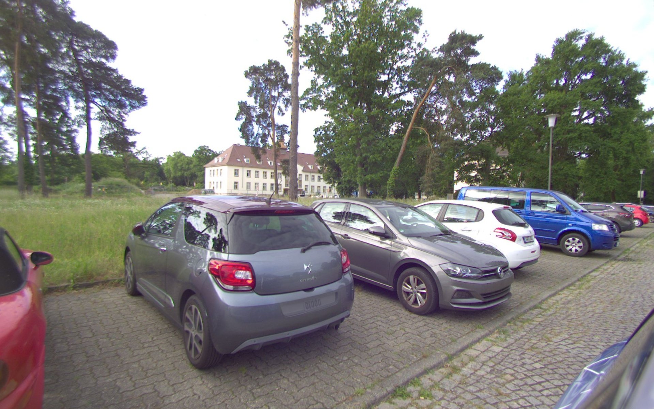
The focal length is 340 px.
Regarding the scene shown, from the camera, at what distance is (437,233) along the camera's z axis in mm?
5142

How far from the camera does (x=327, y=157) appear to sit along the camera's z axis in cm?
7147

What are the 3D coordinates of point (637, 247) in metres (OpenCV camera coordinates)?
(11.36, 1.62, 12.21)

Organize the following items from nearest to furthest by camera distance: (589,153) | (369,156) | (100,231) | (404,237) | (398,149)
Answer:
(404,237) → (100,231) → (369,156) → (398,149) → (589,153)

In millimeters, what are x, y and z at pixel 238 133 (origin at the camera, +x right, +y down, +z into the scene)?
(-12902, -9949, 51956)

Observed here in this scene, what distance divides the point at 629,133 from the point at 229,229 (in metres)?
60.7

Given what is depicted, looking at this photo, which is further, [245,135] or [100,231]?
[245,135]

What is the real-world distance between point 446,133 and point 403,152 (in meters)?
5.14

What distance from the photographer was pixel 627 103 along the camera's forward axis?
52678 millimetres

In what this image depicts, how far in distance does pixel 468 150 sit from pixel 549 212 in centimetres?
3730

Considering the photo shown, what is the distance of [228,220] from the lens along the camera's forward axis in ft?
10.2

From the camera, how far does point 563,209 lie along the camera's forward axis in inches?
397

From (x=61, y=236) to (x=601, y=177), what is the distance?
60.5 meters

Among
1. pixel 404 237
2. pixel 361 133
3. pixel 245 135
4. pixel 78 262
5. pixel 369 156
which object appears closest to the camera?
pixel 404 237

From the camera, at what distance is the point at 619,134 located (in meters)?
46.5

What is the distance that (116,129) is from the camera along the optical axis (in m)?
40.9

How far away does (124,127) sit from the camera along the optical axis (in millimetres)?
40531

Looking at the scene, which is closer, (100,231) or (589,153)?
(100,231)

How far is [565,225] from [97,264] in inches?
466

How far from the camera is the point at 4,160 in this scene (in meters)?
76.7

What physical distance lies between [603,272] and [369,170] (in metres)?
36.3

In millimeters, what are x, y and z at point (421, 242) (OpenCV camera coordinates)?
(1355, 549, 4641)
